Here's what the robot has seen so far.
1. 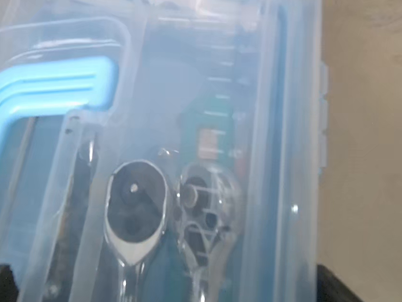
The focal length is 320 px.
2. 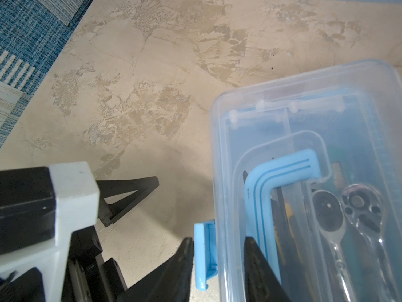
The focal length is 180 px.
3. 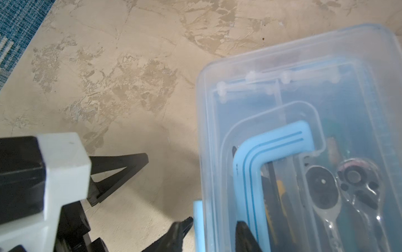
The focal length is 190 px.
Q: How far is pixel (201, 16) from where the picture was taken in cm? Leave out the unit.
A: 33.4
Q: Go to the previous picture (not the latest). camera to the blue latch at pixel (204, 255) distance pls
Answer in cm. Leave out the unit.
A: 15.7
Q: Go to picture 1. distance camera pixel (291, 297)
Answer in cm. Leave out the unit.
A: 10.8
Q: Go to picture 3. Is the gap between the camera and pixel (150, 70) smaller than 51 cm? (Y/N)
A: Y
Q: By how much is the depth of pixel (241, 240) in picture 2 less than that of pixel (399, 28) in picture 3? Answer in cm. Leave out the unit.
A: 6.5
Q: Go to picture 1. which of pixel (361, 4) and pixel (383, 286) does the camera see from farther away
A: pixel (361, 4)
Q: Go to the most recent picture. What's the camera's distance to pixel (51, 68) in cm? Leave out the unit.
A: 42.4
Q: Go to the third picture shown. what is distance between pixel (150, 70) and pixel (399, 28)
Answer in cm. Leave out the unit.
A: 36.0
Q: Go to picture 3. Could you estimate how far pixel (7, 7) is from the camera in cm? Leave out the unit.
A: 47.9
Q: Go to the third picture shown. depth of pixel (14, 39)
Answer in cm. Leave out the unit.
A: 50.7
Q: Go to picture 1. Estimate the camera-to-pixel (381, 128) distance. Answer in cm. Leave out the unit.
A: 21.9
